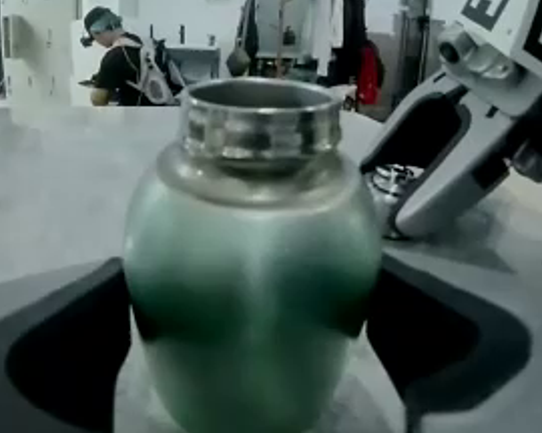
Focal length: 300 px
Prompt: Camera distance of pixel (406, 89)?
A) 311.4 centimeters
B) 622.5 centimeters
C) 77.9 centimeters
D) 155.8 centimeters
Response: A

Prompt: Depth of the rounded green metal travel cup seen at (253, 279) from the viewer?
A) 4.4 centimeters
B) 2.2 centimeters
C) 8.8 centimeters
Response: C

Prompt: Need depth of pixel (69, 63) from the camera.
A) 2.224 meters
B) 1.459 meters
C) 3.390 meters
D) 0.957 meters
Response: A

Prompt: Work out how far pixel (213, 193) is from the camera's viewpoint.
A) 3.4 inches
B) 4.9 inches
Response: A

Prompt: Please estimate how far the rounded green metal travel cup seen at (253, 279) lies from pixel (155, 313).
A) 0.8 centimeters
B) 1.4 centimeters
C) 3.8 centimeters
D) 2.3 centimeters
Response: C

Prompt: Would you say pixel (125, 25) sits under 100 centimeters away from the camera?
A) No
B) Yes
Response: A

